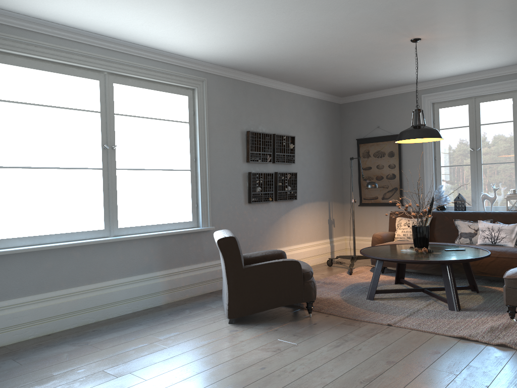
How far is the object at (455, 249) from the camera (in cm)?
476.8
